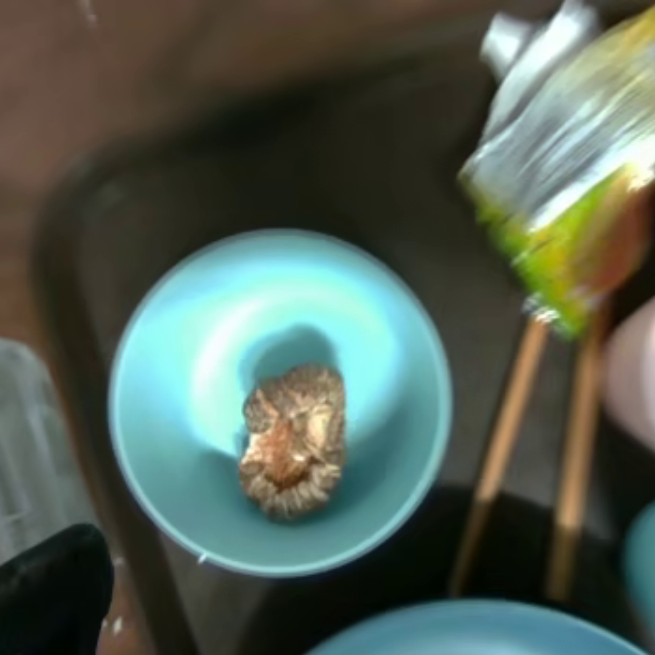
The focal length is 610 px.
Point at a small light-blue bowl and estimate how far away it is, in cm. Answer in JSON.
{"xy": [279, 300], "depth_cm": 25.5}
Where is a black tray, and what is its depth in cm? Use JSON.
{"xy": [334, 158], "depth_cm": 27.0}
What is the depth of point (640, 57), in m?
0.228
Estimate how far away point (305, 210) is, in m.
0.269
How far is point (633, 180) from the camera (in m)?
0.218
